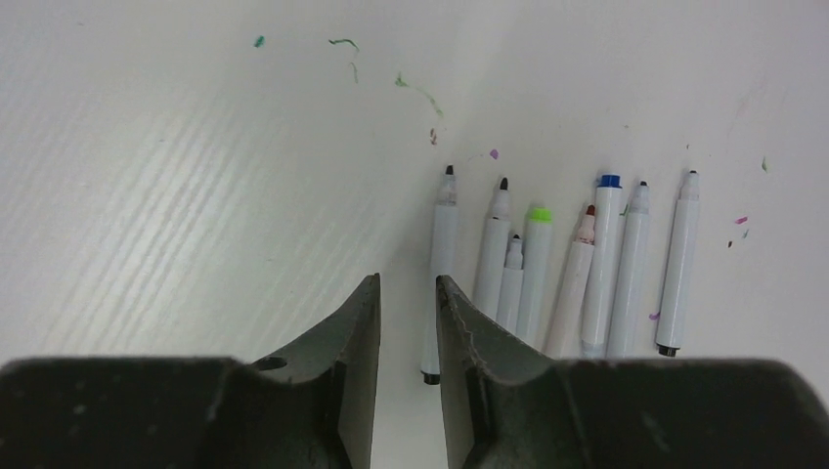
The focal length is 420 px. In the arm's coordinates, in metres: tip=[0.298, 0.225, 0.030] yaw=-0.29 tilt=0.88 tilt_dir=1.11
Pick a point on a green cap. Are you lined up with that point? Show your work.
Green cap: pixel (540, 214)
Where the gripper would land if lowered straight down: (398, 276)
Error right in the image ≈ 0.060 m
Error up in the image ≈ 0.025 m
Image right, in the arm's axes = (cos(yaw), sin(yaw)) = (cos(-0.29), sin(-0.29)) = (0.958, -0.286)
Image up, in the arm's axes = (-sin(yaw), cos(yaw)) = (0.286, 0.958)
Move = error right × image right + error up × image up = 0.060 × (0.958, -0.286) + 0.025 × (0.286, 0.958) = (0.065, 0.007) m
Target = tip + move = (0.298, 0.225) + (0.065, 0.007) = (0.363, 0.232) m
Distance to move = √(0.065² + 0.007²) = 0.065 m
Lined up (within 0.02 m)? 0.065 ≥ 0.02, so no
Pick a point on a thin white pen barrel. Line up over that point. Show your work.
Thin white pen barrel: pixel (562, 347)
Where the gripper would land if lowered straight down: (398, 276)
Error right in the image ≈ 0.070 m
Error up in the image ≈ -0.031 m
Image right, in the arm's axes = (cos(yaw), sin(yaw)) = (cos(-0.29), sin(-0.29)) = (0.958, -0.286)
Image up, in the arm's axes = (-sin(yaw), cos(yaw)) = (0.286, 0.958)
Move = error right × image right + error up × image up = 0.070 × (0.958, -0.286) + (-0.031) × (0.286, 0.958) = (0.058, -0.050) m
Target = tip + move = (0.298, 0.225) + (0.058, -0.050) = (0.356, 0.175) m
Distance to move = √(0.058² + (-0.050)²) = 0.077 m
Lined up already (within 0.02 m)? 0.077 ≥ 0.02, so no
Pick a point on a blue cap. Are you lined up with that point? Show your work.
Blue cap: pixel (608, 181)
Where the gripper would land if lowered straight down: (398, 276)
Error right in the image ≈ 0.089 m
Error up in the image ≈ 0.039 m
Image right, in the arm's axes = (cos(yaw), sin(yaw)) = (cos(-0.29), sin(-0.29)) = (0.958, -0.286)
Image up, in the arm's axes = (-sin(yaw), cos(yaw)) = (0.286, 0.958)
Move = error right × image right + error up × image up = 0.089 × (0.958, -0.286) + 0.039 × (0.286, 0.958) = (0.096, 0.012) m
Target = tip + move = (0.298, 0.225) + (0.096, 0.012) = (0.394, 0.237) m
Distance to move = √(0.096² + 0.012²) = 0.097 m
Lined up (within 0.02 m)? 0.097 ≥ 0.02, so no
